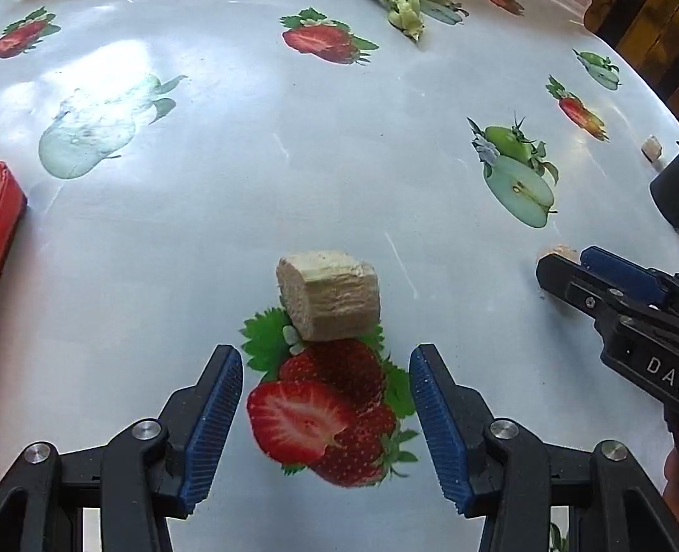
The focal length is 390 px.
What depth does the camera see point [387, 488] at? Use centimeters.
It's about 13.7 centimeters away.

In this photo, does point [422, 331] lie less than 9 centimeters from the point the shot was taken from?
No

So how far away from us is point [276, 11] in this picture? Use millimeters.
Around 273 millimeters.

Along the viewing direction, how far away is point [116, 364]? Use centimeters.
Around 13.3 centimeters.

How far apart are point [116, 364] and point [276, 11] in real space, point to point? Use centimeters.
The distance is about 29.5 centimeters.

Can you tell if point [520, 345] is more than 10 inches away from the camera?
No

